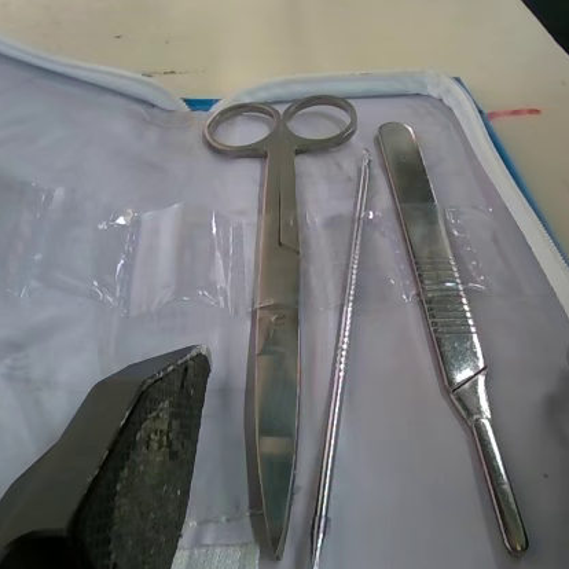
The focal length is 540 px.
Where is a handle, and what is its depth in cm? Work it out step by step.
Position in the image: (511, 527)
Opposite edges: (480, 419), (519, 553)
Apparent size = sqrt((519 - 480)**2 + (553 - 419)**2) = 140 px
Actual size ~ 2.3 cm
Depth = focal length * actual size / apparent size = 540 * 2.3 / 140 = 8.9 cm
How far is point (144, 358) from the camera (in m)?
0.104
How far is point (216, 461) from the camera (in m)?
0.092
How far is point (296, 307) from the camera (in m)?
0.111
